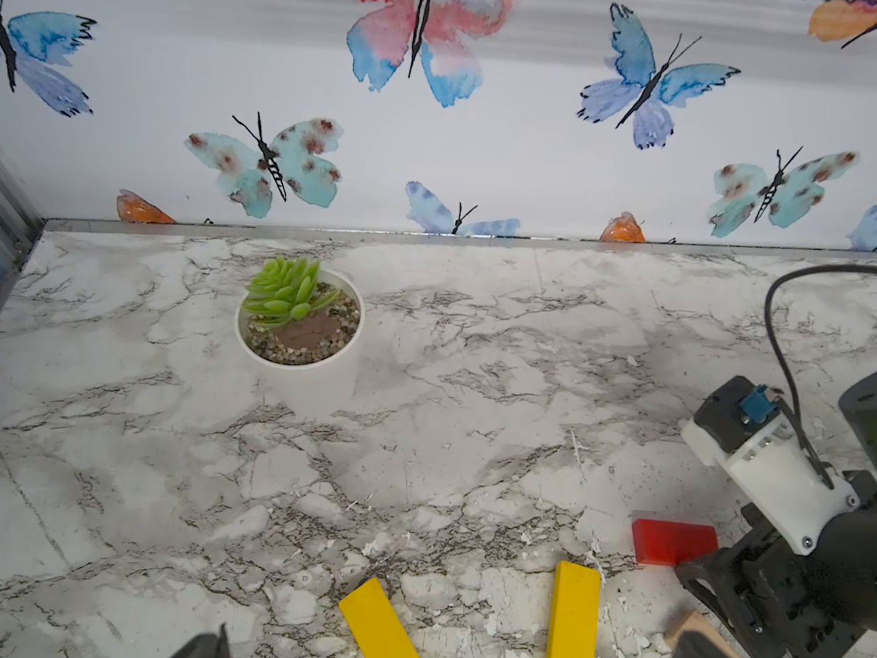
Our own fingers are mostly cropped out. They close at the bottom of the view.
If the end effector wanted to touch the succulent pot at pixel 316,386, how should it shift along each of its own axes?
left by 9.2cm, then down by 6.9cm, then forward by 24.9cm

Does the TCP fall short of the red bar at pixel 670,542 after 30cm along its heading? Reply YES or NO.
NO

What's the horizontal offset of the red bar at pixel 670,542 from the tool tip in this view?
right by 17.9cm

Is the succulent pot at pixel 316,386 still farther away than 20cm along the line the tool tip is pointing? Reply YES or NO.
YES

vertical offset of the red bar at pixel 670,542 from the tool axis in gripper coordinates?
down by 17.4cm

